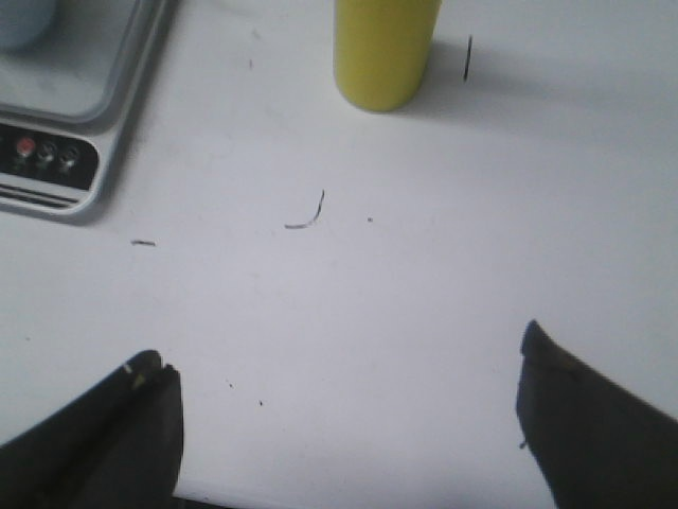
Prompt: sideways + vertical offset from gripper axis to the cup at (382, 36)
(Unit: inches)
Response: 0.9in right and 3.0in up

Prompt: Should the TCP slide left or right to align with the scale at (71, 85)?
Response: left

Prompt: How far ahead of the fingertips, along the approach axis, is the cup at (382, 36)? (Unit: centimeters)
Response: around 22.8cm

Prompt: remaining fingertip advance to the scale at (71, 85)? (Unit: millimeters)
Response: around 254mm

